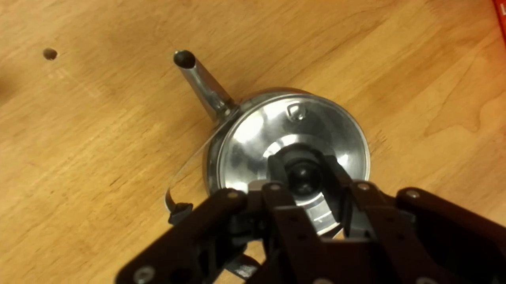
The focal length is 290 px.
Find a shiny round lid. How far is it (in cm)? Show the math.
Pixel: (292, 118)
Opposite edges: (220, 147), (362, 133)
Size in the image = sqrt((362 - 220)^2 + (147 - 133)^2) = 143 px
Real size ≈ 9.1 cm
Depth = focal length * real size / size in the image = 290 * 9.1 / 143 = 18.5 cm
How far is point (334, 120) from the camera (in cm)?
18.2
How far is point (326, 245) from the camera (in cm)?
9.0
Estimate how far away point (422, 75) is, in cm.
28.6
